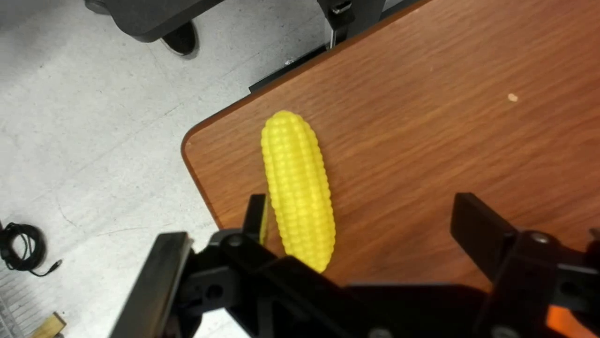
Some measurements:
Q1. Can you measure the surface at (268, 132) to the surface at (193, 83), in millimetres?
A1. Roughly 803 mm.

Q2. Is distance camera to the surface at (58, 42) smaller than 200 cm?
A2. yes

